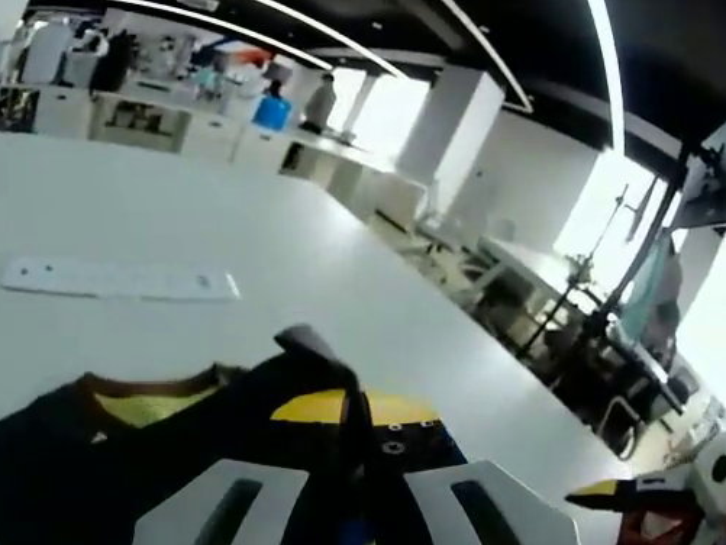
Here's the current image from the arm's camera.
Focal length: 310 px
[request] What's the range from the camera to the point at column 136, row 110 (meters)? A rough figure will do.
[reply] 3.1
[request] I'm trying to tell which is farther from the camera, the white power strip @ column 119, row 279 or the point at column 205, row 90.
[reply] point at column 205, row 90
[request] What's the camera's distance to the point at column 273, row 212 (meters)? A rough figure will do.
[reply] 0.6
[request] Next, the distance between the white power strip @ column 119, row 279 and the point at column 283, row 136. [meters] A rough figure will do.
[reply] 2.1
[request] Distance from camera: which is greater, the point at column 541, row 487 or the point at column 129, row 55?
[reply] point at column 129, row 55
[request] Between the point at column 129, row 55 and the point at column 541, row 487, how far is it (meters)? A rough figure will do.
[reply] 2.5
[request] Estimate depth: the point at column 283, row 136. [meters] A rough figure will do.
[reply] 2.1
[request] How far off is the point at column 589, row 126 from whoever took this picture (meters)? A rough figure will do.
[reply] 3.1
